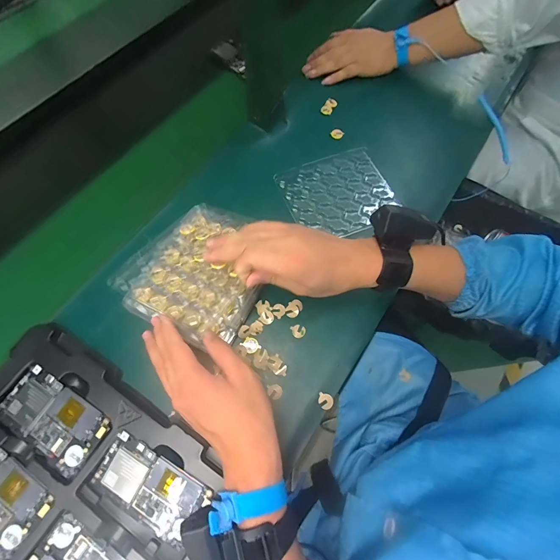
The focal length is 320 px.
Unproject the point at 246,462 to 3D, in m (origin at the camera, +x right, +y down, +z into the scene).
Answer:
(-0.030, 0.165, 0.286)

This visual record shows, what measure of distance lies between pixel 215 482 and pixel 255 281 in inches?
8.51

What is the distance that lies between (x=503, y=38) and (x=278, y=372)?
2.129ft

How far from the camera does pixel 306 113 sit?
572 mm

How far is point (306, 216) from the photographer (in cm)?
48.3

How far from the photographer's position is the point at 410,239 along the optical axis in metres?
0.353

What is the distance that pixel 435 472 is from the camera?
29.0 centimetres

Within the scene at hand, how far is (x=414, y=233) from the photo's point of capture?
1.145 feet

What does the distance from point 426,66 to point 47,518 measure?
86.0 centimetres

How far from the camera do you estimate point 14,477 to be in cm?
33.5

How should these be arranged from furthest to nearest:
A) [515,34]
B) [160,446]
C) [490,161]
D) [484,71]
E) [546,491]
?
1. [490,161]
2. [484,71]
3. [515,34]
4. [160,446]
5. [546,491]

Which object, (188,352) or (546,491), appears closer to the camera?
(546,491)

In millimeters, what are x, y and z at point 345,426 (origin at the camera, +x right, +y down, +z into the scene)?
(109, 246, 532)

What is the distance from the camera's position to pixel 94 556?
1.037 feet

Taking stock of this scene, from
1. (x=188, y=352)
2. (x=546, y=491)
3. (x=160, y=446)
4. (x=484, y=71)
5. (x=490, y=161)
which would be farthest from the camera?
(x=490, y=161)

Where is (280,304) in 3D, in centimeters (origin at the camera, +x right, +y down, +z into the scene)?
(0.0, 3.3, 43.2)

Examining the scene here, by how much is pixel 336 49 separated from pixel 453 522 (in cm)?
70.2

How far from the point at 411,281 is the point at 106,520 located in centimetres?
41.8

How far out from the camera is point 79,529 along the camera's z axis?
1.066 feet

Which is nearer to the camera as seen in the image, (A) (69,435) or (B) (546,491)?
(B) (546,491)

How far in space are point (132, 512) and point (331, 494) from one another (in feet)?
0.843

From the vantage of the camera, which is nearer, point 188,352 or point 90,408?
point 188,352

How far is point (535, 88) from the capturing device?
0.702m
